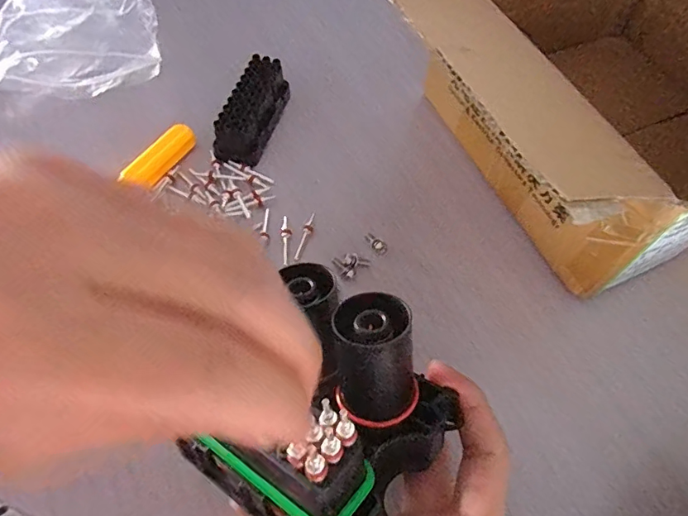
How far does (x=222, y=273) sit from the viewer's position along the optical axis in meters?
0.103

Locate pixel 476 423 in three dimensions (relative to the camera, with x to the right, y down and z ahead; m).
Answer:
(0.051, 0.064, 0.178)

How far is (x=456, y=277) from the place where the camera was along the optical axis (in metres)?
0.263

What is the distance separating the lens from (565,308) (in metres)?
0.252

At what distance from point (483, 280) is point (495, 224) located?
0.039 metres

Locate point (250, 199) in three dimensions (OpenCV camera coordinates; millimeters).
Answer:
(-54, -34, 278)

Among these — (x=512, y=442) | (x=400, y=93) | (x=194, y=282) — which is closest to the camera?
(x=194, y=282)

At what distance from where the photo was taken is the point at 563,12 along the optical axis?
324 millimetres

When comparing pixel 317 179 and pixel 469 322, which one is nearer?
pixel 469 322

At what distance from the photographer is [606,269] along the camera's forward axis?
0.732ft

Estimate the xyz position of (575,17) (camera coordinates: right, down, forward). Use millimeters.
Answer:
(167, -173, 332)

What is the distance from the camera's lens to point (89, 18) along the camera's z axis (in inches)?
13.41

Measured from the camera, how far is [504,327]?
0.814 ft

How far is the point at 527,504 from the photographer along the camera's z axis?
0.206m

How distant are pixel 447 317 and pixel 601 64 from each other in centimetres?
26.5

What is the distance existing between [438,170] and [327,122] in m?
0.082

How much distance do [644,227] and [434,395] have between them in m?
0.115

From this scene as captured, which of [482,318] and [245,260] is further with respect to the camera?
[482,318]

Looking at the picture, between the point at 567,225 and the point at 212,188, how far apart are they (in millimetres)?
199

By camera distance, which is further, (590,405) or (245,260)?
(590,405)

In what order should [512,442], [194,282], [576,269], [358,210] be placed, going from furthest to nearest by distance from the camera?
[358,210]
[576,269]
[512,442]
[194,282]

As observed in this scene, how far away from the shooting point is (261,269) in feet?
0.359
